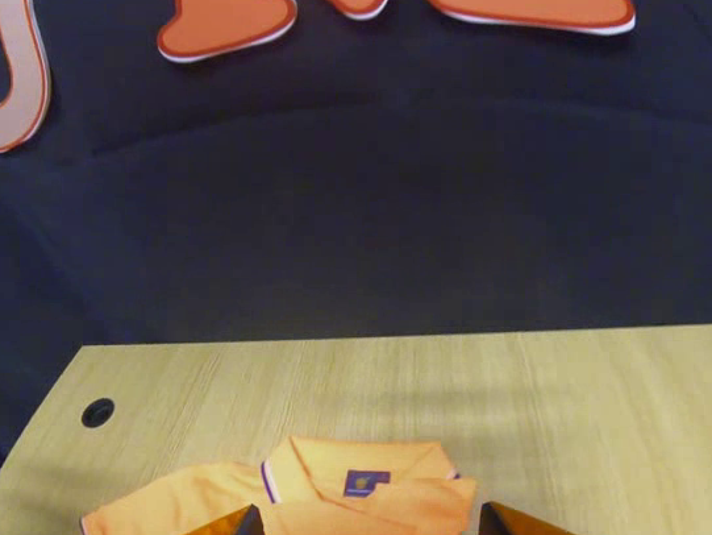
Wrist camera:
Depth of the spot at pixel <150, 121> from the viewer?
34.6 centimetres
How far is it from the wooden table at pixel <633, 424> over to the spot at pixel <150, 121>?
56.2 centimetres
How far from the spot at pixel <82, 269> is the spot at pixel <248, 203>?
29.0 centimetres
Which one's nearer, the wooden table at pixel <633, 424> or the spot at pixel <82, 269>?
The wooden table at pixel <633, 424>
